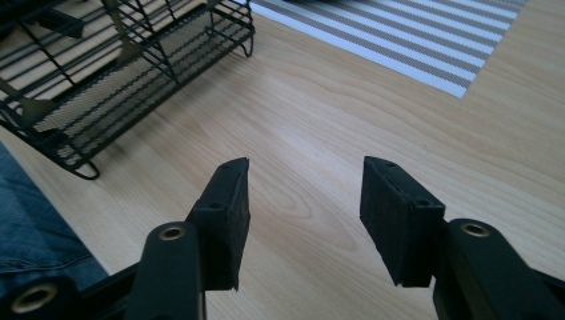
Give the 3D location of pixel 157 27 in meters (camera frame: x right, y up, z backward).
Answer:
(-0.149, 0.159, -0.347)

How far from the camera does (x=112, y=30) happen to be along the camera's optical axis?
358 millimetres

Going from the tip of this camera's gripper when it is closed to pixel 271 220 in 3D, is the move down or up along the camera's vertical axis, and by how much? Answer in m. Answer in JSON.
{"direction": "down", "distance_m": 0.037}

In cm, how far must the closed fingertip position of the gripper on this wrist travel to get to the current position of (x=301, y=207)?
10.5

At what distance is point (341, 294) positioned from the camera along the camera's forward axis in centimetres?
18.1

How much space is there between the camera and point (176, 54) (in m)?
0.315

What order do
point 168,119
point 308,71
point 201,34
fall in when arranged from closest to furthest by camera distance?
point 168,119, point 308,71, point 201,34

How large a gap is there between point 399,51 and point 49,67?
1.240 feet

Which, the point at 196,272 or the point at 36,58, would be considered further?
the point at 36,58

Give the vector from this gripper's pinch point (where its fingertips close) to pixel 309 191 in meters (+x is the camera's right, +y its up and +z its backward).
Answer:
(0.012, -0.017, -0.107)

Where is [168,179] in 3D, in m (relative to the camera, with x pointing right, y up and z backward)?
(-0.091, -0.016, -0.233)

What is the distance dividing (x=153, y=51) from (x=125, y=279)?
314 millimetres

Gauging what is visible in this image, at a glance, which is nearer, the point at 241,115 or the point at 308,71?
the point at 241,115

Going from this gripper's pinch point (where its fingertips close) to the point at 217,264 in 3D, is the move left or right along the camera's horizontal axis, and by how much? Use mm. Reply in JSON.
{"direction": "left", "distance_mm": 25}

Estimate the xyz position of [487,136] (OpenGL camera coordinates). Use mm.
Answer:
(166, 19, -233)

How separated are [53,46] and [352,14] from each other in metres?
0.355

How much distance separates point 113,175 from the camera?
238 mm

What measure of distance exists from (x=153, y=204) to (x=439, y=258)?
0.204 meters

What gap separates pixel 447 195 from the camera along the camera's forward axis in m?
0.210

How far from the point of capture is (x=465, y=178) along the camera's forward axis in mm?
216

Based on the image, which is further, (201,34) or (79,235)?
(201,34)

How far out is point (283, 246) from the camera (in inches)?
7.84

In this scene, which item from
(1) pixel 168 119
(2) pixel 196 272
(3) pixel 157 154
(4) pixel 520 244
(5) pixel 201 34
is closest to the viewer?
(2) pixel 196 272

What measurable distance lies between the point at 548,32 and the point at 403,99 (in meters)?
0.177

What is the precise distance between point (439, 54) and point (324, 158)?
0.549ft

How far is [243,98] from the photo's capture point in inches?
10.81

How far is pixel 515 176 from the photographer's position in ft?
0.702
